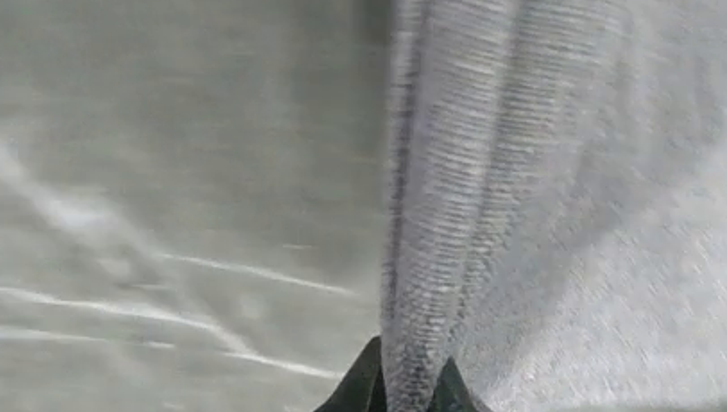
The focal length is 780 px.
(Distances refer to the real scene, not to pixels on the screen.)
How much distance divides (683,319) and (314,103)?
161 mm

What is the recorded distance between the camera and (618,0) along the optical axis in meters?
0.219

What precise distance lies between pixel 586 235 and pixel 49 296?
0.163m

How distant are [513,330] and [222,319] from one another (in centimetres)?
9.5

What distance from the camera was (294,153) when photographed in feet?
0.714

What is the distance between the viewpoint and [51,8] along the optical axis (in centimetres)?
18.8

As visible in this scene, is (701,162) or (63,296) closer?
(63,296)

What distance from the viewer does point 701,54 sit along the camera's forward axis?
233mm

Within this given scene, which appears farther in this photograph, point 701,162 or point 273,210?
point 701,162

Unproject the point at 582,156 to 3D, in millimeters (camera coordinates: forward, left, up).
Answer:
(237, -69, 15)

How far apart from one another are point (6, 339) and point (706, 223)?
0.223 metres

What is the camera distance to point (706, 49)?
0.763 feet

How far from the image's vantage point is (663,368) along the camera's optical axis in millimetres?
283

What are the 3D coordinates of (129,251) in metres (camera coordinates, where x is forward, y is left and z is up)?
(0.219, 0.063, -0.013)

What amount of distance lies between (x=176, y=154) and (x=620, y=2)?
0.428 ft

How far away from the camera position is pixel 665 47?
22.9 cm

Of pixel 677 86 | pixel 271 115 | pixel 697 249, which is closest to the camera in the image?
pixel 271 115

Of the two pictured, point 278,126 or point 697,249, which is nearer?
point 278,126

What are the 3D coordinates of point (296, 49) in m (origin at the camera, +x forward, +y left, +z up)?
(0.206, 0.017, 0.040)

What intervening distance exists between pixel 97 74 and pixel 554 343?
0.168 meters

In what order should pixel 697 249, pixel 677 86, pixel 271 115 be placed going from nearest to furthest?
pixel 271 115
pixel 677 86
pixel 697 249

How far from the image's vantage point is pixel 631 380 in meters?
0.282

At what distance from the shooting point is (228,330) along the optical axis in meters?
0.236
